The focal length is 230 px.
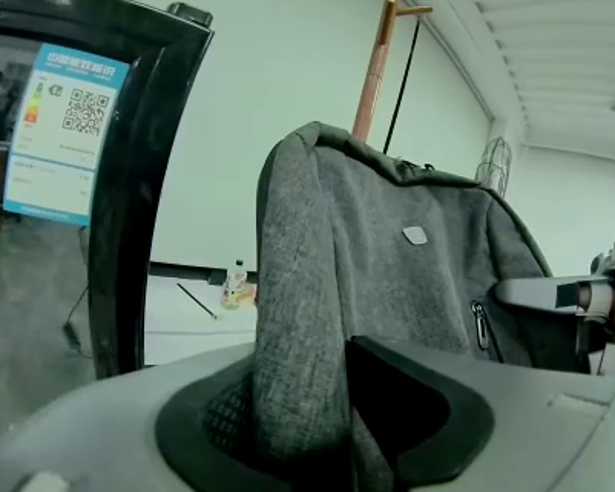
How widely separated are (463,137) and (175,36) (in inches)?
100.90

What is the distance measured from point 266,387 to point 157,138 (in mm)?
154

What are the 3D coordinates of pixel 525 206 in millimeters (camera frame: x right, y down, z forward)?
(3004, -501, 2439)

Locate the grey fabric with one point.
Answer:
(313, 301)

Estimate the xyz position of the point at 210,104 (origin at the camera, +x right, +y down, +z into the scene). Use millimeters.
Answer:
(-401, -573, 814)

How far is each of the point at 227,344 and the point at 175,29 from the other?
1.127 metres

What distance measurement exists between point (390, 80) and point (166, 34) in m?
1.572

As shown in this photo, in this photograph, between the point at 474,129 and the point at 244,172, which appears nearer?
the point at 244,172

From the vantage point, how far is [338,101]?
1.096m

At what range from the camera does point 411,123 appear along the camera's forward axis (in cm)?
143.0

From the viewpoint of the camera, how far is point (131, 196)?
0.130 m

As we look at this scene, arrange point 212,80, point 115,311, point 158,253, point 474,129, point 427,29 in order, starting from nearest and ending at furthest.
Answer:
1. point 115,311
2. point 212,80
3. point 158,253
4. point 427,29
5. point 474,129

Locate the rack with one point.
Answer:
(378, 40)

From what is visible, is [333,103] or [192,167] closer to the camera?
[192,167]

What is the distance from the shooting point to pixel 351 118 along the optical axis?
3.864 ft

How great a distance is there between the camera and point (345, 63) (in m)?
1.031

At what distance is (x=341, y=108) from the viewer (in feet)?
3.669

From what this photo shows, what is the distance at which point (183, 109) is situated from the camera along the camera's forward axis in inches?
5.17

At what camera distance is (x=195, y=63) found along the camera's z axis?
0.121 meters
